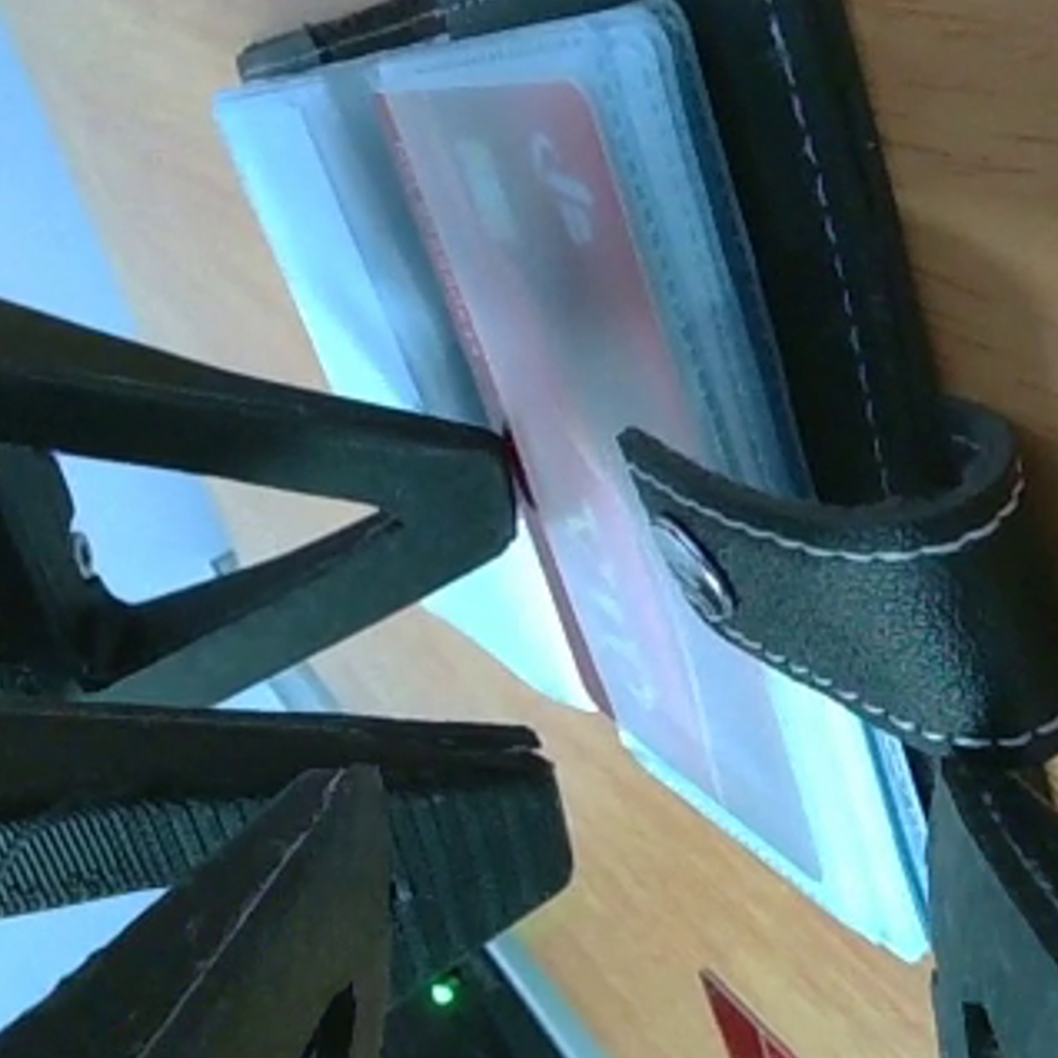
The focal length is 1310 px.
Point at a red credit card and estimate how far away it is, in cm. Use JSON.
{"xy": [507, 168], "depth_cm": 12.6}
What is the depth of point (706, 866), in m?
0.20
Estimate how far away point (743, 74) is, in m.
0.10
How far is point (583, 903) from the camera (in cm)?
29.2
